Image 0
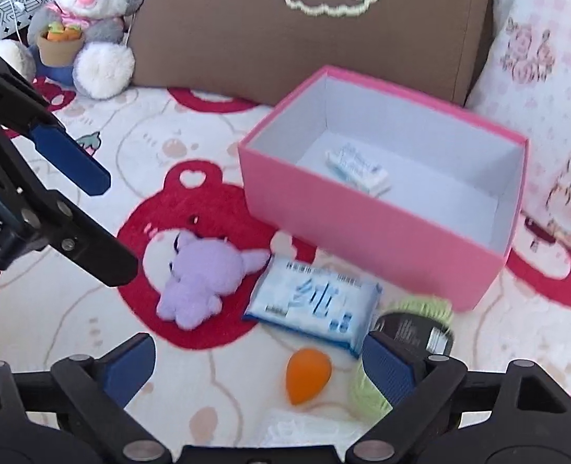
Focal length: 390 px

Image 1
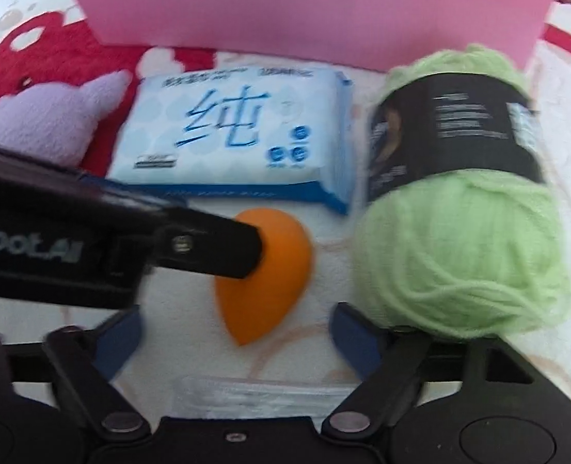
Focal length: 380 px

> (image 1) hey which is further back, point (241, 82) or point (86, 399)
point (241, 82)
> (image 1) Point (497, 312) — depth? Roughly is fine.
93 mm
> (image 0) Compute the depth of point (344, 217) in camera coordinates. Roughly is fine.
379 mm
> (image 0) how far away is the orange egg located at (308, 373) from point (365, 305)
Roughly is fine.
97 mm
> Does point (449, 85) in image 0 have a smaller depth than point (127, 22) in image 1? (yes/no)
no
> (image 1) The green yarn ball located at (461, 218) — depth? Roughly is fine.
98 mm
